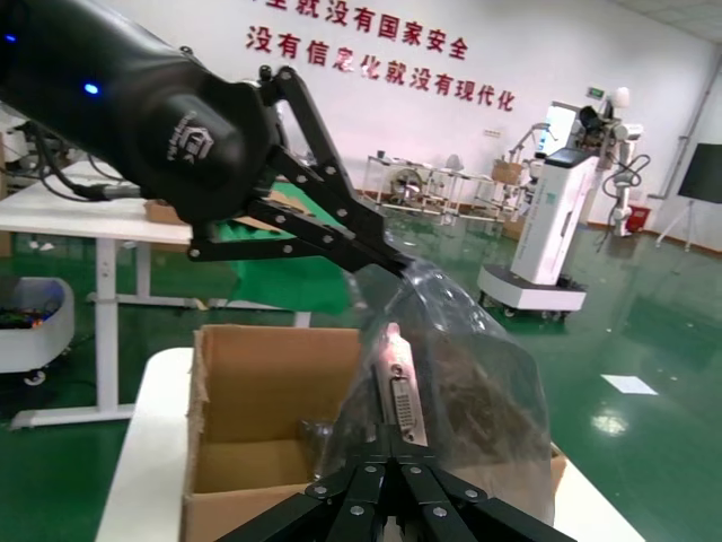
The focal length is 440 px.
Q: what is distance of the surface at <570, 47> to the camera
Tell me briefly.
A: About 625 cm.
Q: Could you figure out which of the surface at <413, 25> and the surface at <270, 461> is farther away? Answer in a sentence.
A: My answer is the surface at <413, 25>.
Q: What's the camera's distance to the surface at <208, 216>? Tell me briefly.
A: Roughly 24 cm from the viewpoint.
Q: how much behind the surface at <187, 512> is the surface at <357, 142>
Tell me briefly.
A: Looks like 584 cm.
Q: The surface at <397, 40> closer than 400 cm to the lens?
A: no
